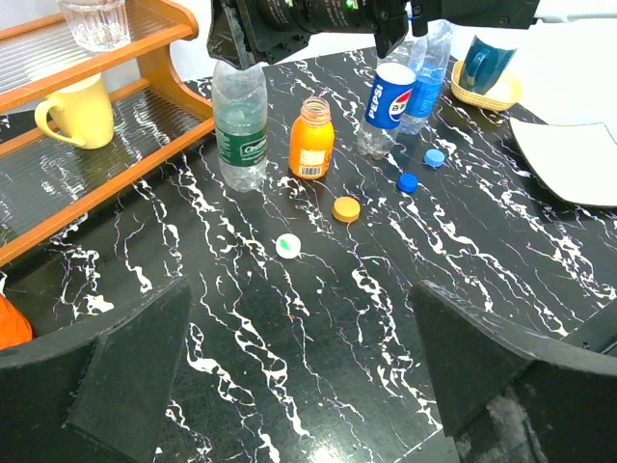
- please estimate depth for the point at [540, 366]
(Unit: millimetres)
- approx. 70 millimetres
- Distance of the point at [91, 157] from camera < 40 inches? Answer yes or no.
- yes
